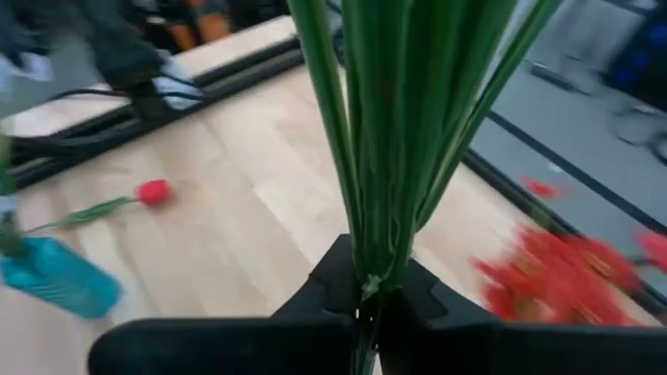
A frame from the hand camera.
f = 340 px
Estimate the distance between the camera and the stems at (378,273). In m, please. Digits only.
0.081
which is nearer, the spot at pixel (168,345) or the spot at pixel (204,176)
spot at pixel (168,345)
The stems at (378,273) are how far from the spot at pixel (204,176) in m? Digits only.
0.502
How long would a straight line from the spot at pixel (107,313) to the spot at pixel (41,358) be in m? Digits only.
0.075
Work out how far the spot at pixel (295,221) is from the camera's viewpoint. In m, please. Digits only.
0.489
